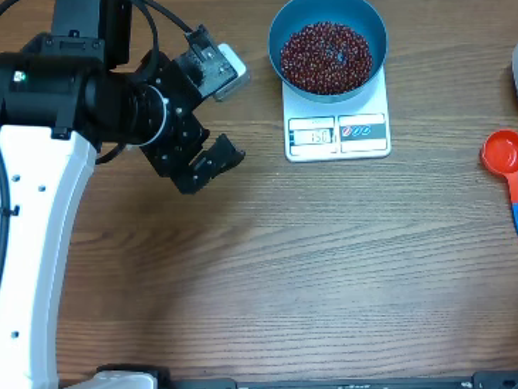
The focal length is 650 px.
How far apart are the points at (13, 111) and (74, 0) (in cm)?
11.8
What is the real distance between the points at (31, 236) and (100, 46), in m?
0.165
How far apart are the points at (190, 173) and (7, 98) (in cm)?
20.7
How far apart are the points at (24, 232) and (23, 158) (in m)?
0.049
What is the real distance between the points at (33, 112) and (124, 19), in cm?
13.8
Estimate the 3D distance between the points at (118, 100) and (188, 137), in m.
0.104
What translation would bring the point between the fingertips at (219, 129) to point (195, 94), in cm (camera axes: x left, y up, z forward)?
2.7, 3.9, 0.6
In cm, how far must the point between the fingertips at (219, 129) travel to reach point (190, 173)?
9.8
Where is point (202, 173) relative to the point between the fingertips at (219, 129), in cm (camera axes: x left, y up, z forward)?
0.2, -4.3, -9.3
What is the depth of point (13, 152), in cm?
42.7
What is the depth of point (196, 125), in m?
0.593
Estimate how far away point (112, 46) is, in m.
0.532
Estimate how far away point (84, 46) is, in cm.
50.7
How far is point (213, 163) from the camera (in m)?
0.605
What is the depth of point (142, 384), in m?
0.647
